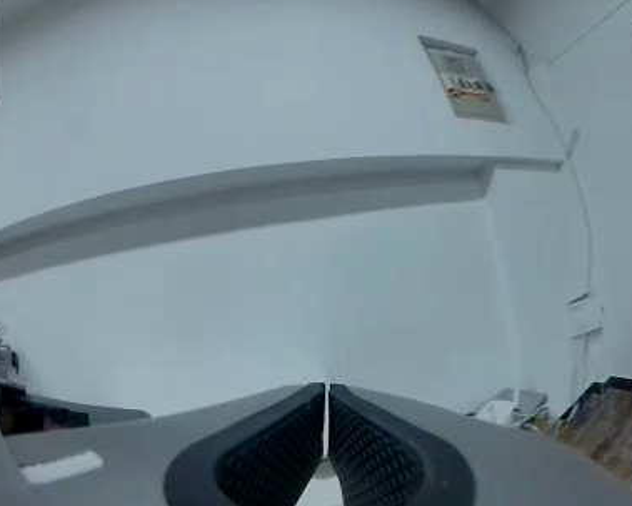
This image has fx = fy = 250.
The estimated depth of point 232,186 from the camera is 35 inches.
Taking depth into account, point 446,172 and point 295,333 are 39 inches apart.
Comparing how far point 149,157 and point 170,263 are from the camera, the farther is point 170,263.
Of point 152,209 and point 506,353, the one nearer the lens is point 152,209.
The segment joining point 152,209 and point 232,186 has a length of 13 inches.
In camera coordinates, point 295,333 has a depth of 34 inches.
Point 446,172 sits 43 inches from the camera.
